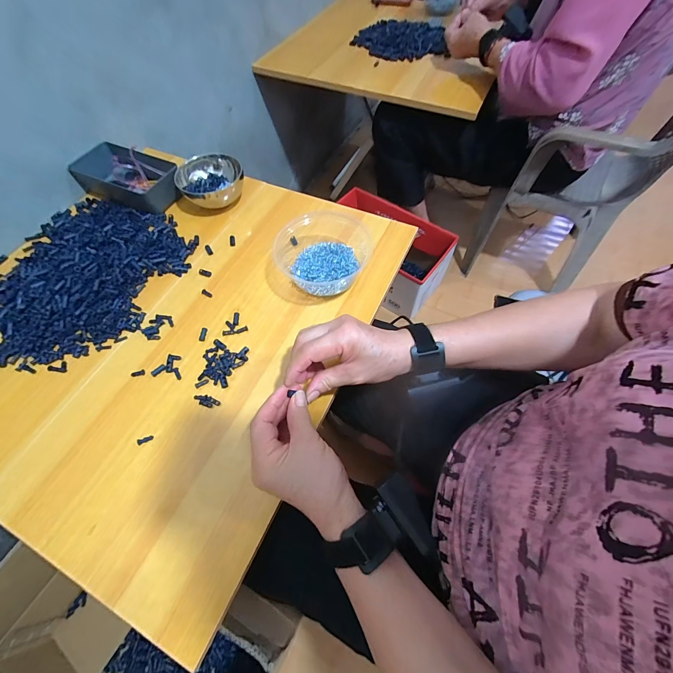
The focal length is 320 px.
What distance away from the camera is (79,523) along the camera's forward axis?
33.6 centimetres

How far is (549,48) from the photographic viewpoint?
0.567 metres

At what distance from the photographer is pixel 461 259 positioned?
114.5cm

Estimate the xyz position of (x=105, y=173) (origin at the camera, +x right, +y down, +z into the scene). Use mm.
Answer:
(-439, -310, 613)

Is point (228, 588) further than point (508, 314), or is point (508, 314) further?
point (508, 314)

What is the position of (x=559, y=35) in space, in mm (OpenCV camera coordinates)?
(380, -514, 548)

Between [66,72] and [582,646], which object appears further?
[66,72]

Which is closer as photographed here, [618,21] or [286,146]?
[618,21]

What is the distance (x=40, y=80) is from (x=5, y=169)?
0.145 metres

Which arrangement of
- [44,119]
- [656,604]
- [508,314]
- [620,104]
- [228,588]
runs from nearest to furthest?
[656,604]
[228,588]
[508,314]
[44,119]
[620,104]

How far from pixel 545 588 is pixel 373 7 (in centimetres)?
145.2

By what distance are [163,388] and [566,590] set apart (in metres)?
0.427

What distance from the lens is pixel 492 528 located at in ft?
0.969

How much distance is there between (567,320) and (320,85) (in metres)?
0.825

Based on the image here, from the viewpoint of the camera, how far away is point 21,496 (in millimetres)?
348

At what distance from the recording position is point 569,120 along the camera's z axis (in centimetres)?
68.7

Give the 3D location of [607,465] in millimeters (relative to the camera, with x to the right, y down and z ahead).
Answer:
(183, 87, 218)

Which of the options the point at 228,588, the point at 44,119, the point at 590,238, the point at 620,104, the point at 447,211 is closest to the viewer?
the point at 228,588

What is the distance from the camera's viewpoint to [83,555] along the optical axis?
1.054ft

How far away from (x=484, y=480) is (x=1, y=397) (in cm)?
58.9

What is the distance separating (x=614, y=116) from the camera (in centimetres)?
67.1

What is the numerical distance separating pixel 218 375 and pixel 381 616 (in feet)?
0.982

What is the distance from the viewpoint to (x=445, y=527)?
338 millimetres
